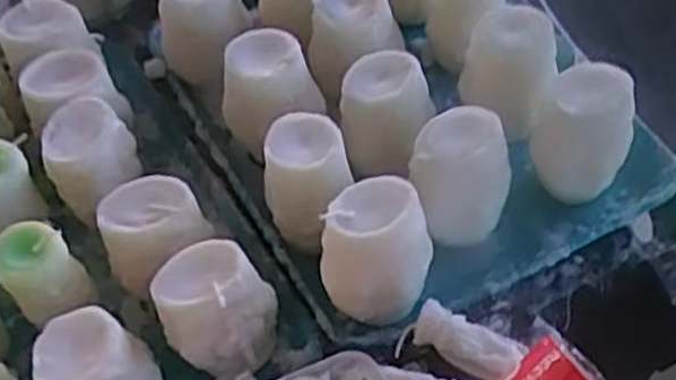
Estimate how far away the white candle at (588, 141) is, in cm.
72.8
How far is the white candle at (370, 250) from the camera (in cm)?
67.2
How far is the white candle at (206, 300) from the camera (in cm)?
66.2
